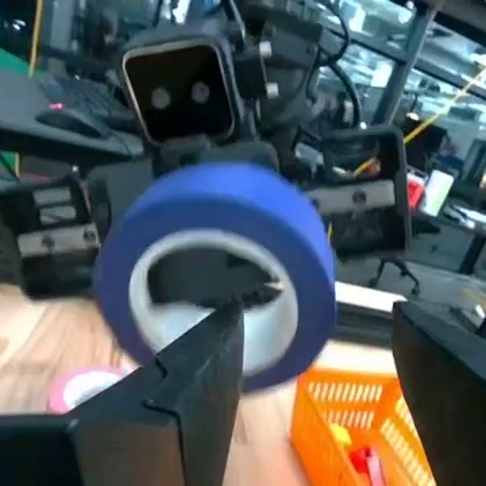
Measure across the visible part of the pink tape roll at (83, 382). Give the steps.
Physical size ≈ 4.8 cm
Opposite edges: (47, 404), (108, 367)
Size in pixels = √((108 − 47)² + (404 − 367)²) = 71 px
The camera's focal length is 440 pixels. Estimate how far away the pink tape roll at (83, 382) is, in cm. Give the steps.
Distance from the camera = focal length × physical size ÷ size in pixels = 440 × 4.8 ÷ 71 = 29.7 cm
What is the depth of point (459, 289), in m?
3.95
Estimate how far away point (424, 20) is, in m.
3.43
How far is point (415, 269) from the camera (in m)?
4.05
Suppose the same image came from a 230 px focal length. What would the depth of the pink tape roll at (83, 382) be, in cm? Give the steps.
Distance from the camera = focal length × physical size ÷ size in pixels = 230 × 4.8 ÷ 71 = 15.5 cm
